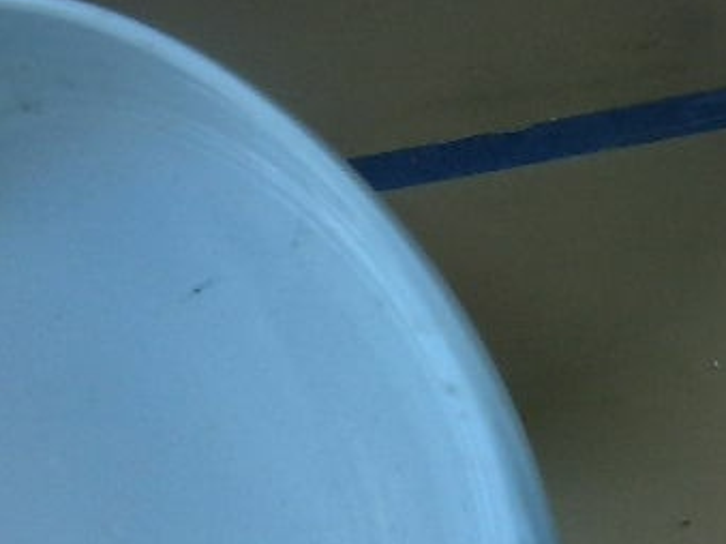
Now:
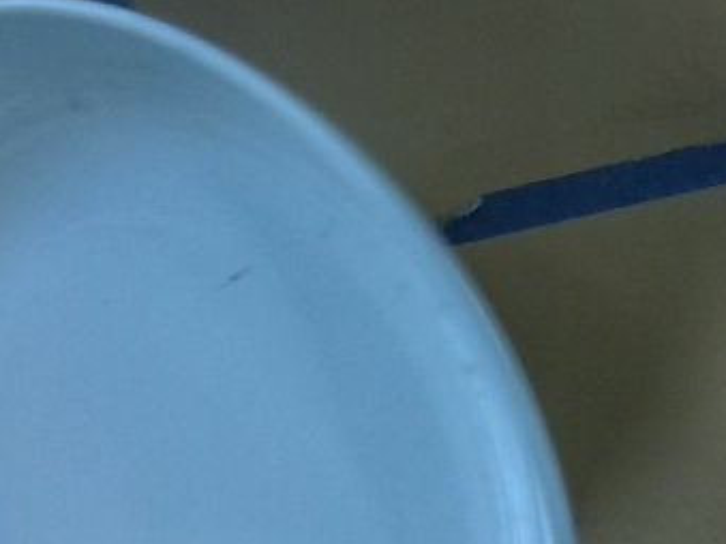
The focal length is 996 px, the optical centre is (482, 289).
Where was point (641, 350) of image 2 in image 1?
hidden
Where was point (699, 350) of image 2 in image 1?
[491, 308]
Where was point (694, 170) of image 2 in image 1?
[489, 154]
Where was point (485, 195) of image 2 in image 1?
hidden
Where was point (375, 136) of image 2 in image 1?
hidden
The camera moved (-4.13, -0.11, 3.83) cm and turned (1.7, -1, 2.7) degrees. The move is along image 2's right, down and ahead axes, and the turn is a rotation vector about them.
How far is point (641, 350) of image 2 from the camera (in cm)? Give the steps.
Match in image 1: hidden, so can't triangulate
Estimated depth ≈ 22.5 cm
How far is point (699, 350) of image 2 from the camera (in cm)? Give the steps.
Match in image 1: (491, 308)
Lens distortion: small
With the camera's turn undone = (491, 308) rotated by (-1.7, 1, -2.7) degrees = (510, 337)
Parallax in x = 510 - 699 = -189 px
Pixels from centre = 510 - 482 = 28 px
Depth = (focal length × move right - pixels from centre × move ahead) / parallax = (996 × (-4.13) - 28 × 3.83) / (-189) = (-4113.48 - 107.24) / (-189) = -4220.72 / (-189) = 22.3 cm
